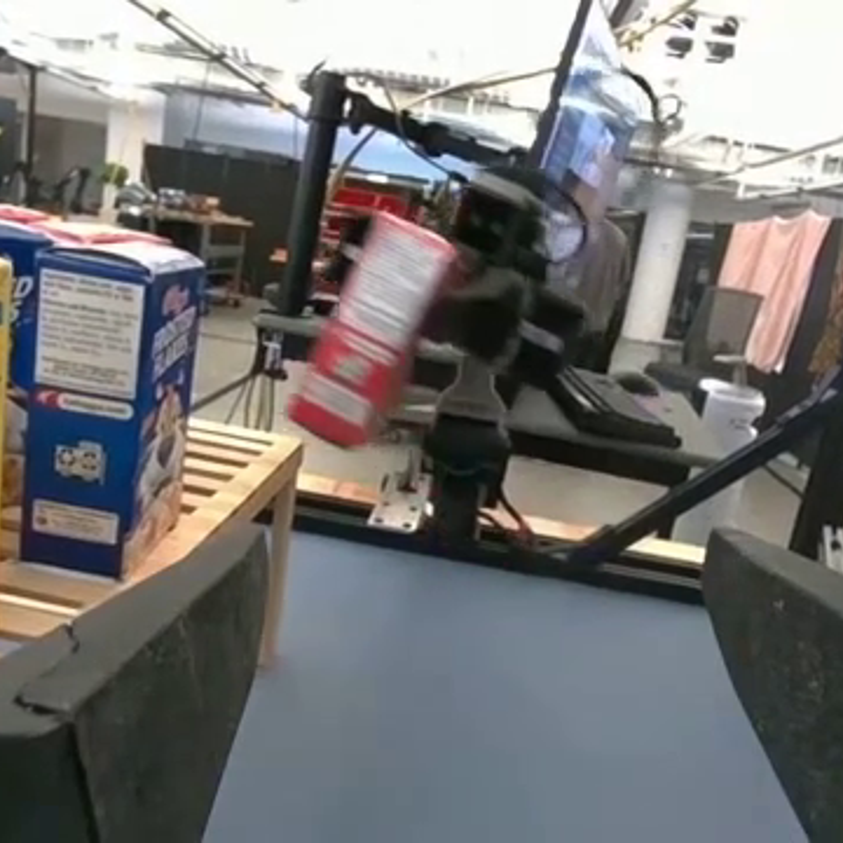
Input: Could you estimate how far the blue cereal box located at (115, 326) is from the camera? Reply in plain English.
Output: In camera coordinates, the blue cereal box located at (115, 326) has a depth of 26.6 centimetres.
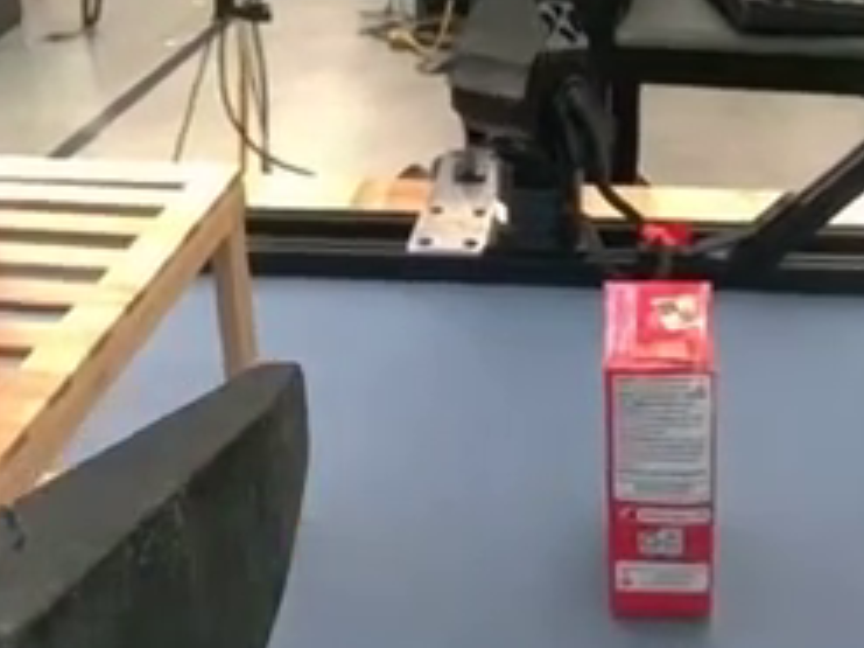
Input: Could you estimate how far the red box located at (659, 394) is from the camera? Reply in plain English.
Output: In camera coordinates, the red box located at (659, 394) has a depth of 41.3 centimetres.
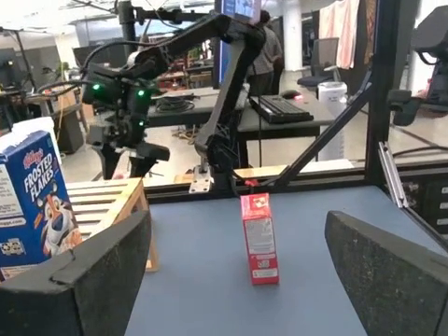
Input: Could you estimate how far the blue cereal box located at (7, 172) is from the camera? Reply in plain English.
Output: In camera coordinates, the blue cereal box located at (7, 172) has a depth of 21.2 centimetres.
